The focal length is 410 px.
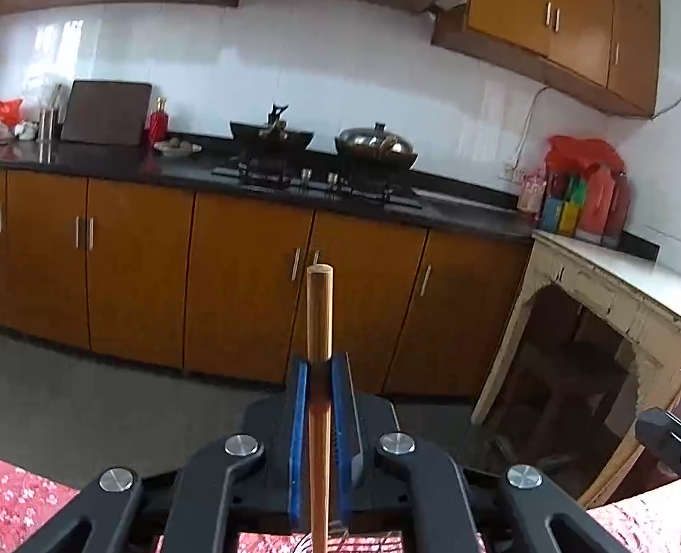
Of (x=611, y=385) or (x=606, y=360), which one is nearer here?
(x=611, y=385)

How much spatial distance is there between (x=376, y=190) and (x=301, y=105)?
535 millimetres

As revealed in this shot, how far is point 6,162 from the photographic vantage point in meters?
1.013

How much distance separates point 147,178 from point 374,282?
31.37 inches

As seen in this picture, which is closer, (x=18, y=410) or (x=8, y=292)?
(x=18, y=410)

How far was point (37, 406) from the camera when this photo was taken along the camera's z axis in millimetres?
1013

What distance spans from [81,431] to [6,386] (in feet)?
1.218

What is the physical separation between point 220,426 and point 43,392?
2.125 feet

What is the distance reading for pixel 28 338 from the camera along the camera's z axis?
51.14 inches

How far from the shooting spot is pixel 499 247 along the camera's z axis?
1.328 meters

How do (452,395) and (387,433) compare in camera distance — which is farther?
(452,395)

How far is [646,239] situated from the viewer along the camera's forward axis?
1.503 m

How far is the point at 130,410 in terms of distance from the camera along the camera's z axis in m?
1.165

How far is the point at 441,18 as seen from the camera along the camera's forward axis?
56.90 inches

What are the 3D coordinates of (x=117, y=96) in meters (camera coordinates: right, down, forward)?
(-0.956, -0.775, 1.434)

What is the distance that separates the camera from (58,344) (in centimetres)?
133.0

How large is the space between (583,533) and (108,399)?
144.6 cm

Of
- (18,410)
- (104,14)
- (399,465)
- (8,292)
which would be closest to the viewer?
(399,465)

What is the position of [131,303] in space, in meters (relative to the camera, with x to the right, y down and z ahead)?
(-0.711, 0.096, 1.253)

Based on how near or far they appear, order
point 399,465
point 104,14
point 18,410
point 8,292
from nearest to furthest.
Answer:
point 399,465 → point 18,410 → point 8,292 → point 104,14

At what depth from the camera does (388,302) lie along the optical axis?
1359mm

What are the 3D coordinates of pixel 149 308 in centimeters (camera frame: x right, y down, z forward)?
(-64.5, 11.1, 126.9)

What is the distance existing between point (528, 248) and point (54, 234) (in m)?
1.654
